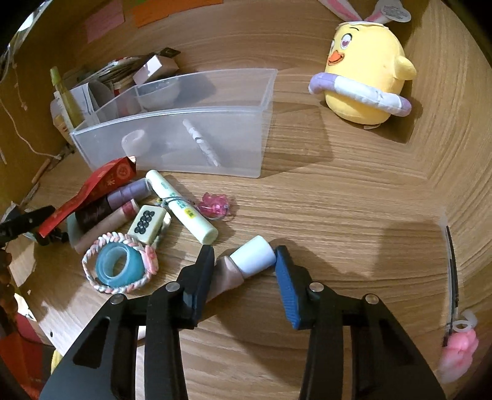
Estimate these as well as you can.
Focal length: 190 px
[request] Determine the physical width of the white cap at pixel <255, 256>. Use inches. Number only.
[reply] 0.9
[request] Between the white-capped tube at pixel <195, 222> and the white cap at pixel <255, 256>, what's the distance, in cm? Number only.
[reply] 5.2
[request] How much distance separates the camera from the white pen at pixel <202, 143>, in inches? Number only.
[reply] 6.3
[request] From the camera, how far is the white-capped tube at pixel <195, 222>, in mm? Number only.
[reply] 136
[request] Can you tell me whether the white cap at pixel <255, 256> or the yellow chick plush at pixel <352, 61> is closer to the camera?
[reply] white cap
